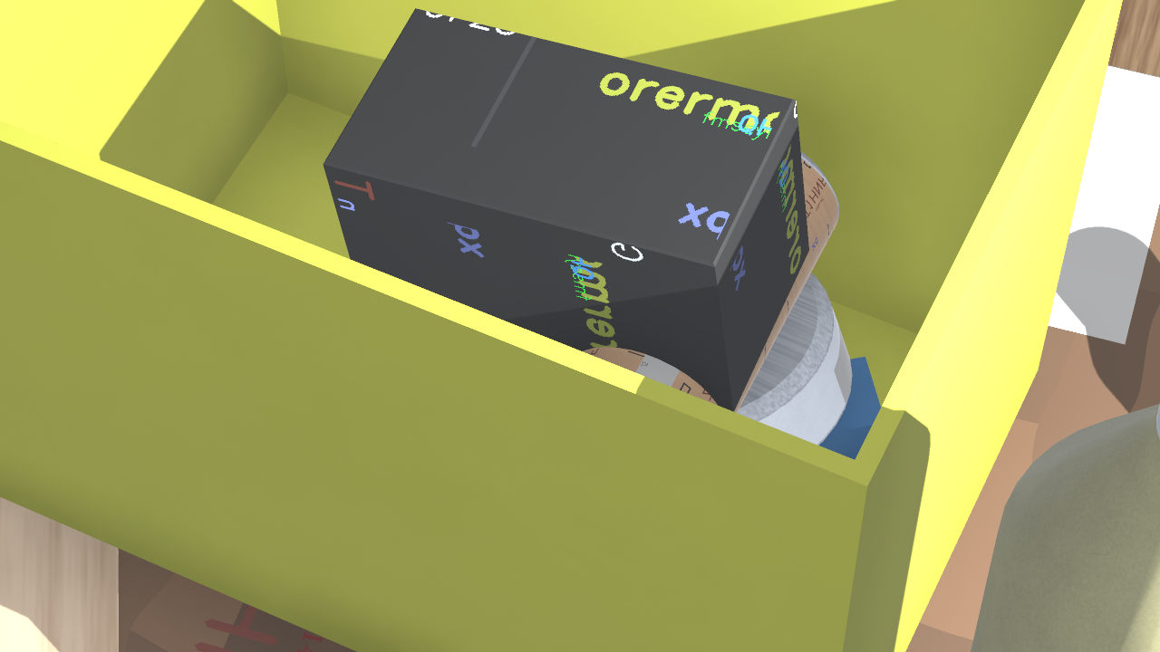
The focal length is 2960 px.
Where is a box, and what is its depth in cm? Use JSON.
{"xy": [578, 195], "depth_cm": 86.6}
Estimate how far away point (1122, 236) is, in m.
1.06
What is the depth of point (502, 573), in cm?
87.8
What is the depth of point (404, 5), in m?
1.02
